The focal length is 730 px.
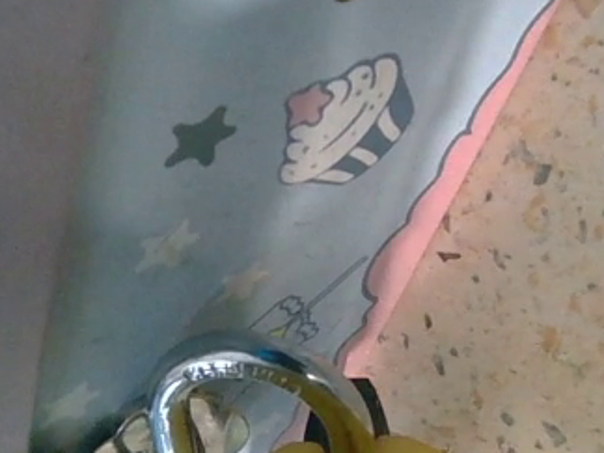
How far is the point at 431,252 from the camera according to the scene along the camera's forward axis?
110 millimetres

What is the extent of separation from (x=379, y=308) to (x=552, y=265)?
3.0cm

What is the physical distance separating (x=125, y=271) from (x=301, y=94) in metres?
0.024

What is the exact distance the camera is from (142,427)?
0.302 feet

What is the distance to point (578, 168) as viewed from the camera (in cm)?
8.7

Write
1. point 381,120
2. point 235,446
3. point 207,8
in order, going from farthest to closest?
point 235,446 → point 381,120 → point 207,8

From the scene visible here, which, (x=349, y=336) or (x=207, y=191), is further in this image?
(x=349, y=336)

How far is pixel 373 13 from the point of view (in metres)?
0.069

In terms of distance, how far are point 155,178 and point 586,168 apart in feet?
0.170

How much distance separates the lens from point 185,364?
0.282 ft

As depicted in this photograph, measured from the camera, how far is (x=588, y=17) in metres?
0.083

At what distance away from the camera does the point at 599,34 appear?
0.269 feet

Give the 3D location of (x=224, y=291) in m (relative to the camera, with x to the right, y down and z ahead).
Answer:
(-0.009, 0.008, 0.086)

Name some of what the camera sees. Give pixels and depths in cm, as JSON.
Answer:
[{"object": "padlock", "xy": [239, 364], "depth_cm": 8.7}]

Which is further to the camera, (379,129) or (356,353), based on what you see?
(356,353)

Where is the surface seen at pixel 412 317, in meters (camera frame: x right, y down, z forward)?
(0.018, 0.014, 0.115)

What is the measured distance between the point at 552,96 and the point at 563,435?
0.046m

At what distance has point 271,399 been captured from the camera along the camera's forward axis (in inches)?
4.17
